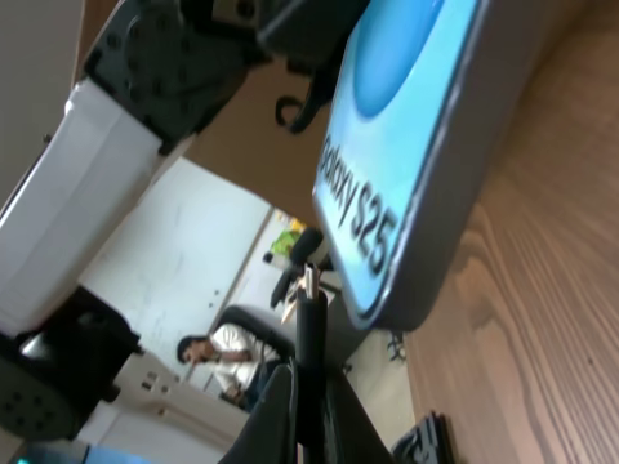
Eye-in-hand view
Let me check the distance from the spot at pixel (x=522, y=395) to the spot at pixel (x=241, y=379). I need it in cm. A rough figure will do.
approximately 256 cm
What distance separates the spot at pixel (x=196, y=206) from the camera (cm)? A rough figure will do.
approximately 269 cm
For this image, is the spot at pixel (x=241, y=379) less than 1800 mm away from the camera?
no
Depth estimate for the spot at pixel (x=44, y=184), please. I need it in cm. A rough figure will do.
approximately 24 cm
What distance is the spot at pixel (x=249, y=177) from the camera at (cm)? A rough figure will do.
approximately 79 cm
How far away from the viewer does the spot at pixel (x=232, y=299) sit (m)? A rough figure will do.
approximately 2.86 m
